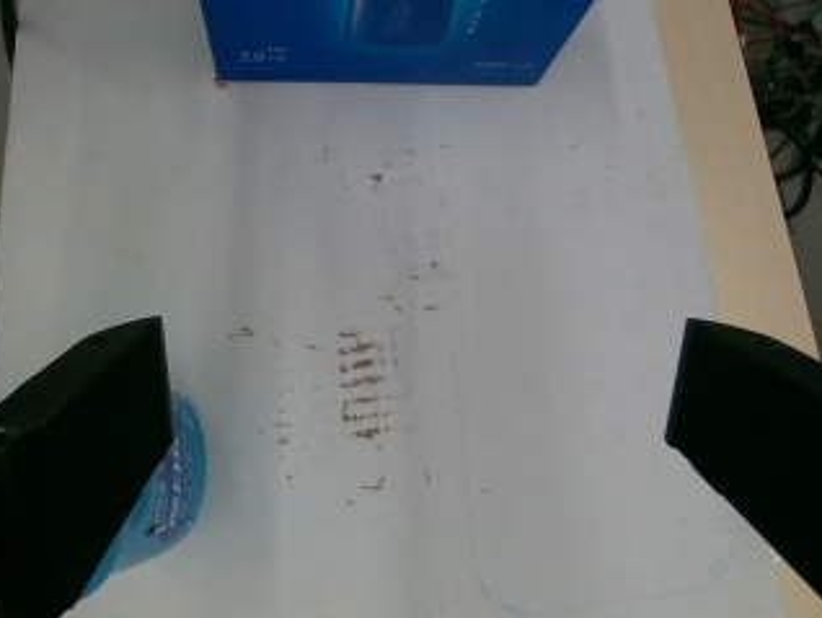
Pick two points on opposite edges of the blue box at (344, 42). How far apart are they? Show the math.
Actual size: about 24.0 cm
Edges: (210, 42), (562, 42)
Size in the image = 562 - 210 = 352 px
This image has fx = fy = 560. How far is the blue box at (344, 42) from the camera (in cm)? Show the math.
Depth = focal length * actual size / size in the image = 560 * 24.0 / 352 = 38.2 cm
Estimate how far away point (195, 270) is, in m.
0.378
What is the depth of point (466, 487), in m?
0.363
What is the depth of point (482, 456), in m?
0.369
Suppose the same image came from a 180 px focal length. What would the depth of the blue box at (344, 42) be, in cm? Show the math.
Depth = focal length * actual size / size in the image = 180 * 24.0 / 352 = 12.3 cm
